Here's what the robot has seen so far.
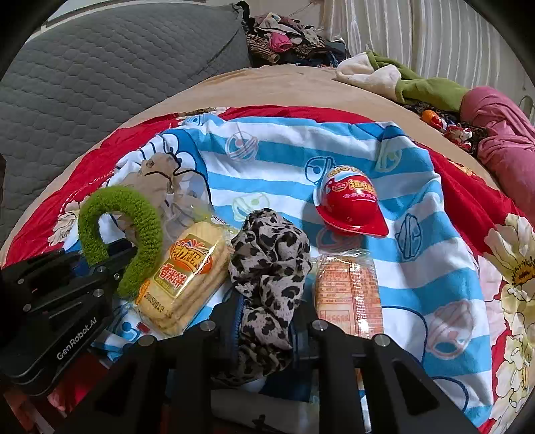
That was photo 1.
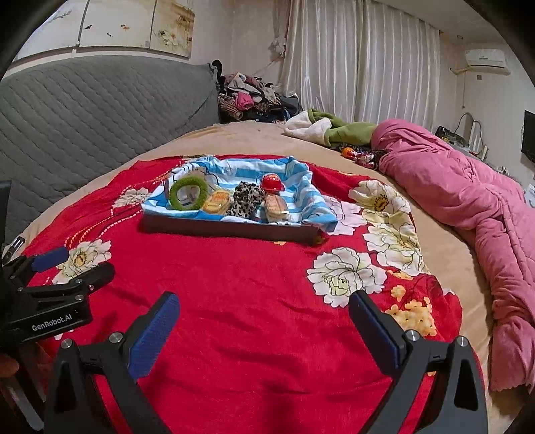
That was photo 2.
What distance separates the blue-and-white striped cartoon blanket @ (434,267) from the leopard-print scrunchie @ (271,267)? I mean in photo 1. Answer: 11.3 centimetres.
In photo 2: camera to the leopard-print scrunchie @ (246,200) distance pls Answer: 33.9 centimetres.
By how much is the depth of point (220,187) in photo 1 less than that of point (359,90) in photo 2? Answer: 169.7 centimetres.
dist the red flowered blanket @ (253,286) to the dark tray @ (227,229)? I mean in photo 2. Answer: 11.3 centimetres.
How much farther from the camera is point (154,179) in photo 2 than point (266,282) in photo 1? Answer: 39.6 centimetres.
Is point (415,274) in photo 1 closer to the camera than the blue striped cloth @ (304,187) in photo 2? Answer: Yes.
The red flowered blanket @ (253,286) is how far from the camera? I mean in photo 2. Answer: 24.1 centimetres.
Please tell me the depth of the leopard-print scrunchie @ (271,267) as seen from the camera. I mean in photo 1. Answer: 9.5 centimetres.
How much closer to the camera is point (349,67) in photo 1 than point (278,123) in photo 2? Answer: 98.0 centimetres.
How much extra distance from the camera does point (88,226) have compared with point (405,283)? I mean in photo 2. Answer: 8.7 centimetres.
